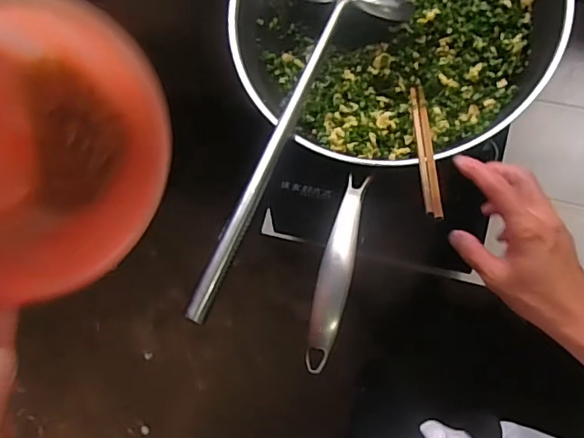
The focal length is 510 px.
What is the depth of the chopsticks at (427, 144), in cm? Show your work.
Edges: (415, 86), (435, 218)
Actual size ~ 13.2 cm
Size in the image = sqrt((435 - 415)**2 + (218 - 86)**2) = 134 px
Distance from the camera = focal length * actual size / size in the image = 510 * 13.2 / 134 = 50.2 cm
